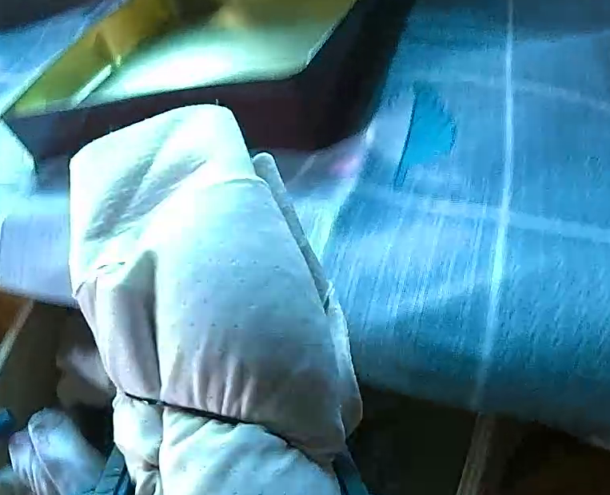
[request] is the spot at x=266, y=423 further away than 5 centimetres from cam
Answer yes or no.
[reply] yes
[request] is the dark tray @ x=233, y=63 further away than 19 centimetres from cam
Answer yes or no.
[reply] yes
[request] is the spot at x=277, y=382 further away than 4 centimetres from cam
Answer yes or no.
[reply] yes
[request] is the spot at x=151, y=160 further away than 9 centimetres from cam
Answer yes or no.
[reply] yes
